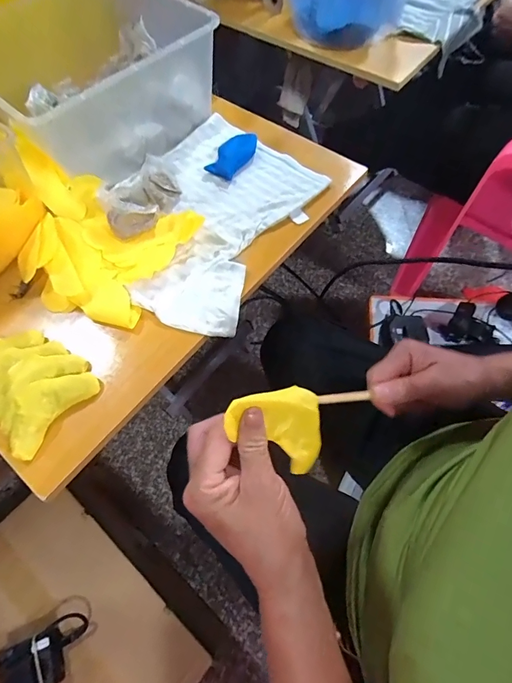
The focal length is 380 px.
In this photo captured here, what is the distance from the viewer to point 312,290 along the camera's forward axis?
1079 mm

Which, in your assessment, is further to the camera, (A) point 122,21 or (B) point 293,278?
(B) point 293,278

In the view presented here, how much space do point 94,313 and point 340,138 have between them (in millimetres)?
1002

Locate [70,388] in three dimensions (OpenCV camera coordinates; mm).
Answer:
(-207, 53, 428)

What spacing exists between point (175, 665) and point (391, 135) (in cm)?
126.2

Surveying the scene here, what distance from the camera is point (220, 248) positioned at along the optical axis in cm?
51.2

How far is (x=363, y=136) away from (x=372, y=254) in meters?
0.340

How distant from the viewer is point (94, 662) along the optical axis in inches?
22.99

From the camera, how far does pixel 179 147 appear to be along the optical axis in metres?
0.609

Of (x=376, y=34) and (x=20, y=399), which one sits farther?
(x=376, y=34)

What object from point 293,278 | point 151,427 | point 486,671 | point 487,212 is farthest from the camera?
point 293,278

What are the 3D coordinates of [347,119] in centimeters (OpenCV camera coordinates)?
(25.9, -62.8, 108.6)

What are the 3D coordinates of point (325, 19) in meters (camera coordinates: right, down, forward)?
(0.118, -0.545, 0.650)

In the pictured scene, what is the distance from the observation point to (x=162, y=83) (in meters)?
0.545

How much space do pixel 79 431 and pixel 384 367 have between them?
1.078 ft

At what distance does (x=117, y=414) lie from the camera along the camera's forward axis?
0.436 metres

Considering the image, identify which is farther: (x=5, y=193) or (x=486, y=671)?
(x=5, y=193)

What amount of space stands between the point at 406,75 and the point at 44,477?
2.403ft

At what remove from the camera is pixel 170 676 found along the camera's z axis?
0.593 metres

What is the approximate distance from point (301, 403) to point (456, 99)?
0.857 meters

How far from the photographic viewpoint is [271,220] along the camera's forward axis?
20.84 inches

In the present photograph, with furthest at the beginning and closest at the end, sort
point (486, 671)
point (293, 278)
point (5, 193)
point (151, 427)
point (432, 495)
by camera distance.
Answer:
point (293, 278)
point (151, 427)
point (5, 193)
point (432, 495)
point (486, 671)

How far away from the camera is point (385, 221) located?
3.848ft
